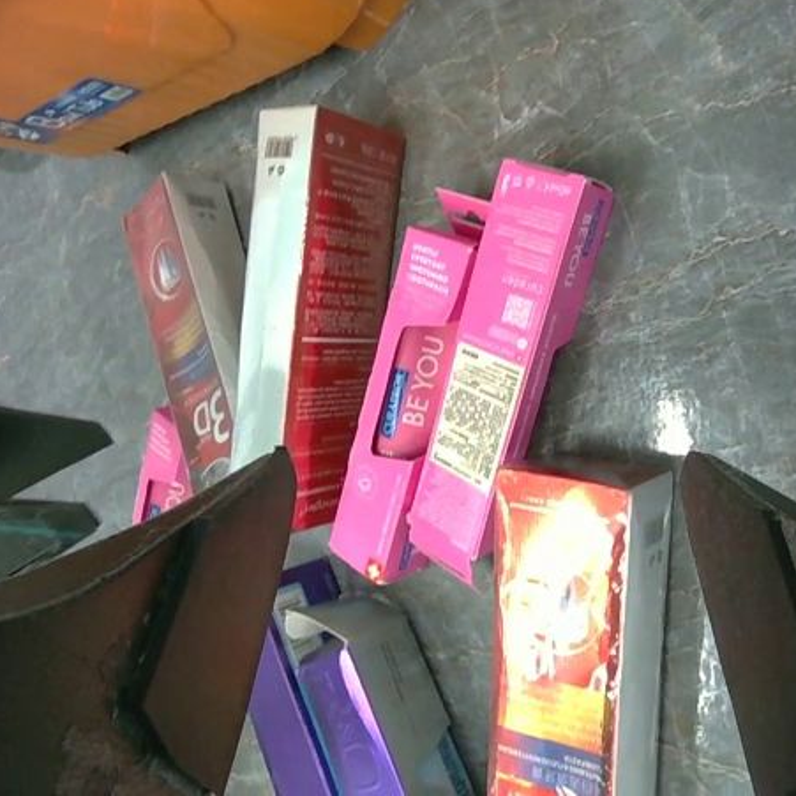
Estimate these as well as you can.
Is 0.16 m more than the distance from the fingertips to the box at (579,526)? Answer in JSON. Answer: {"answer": true}
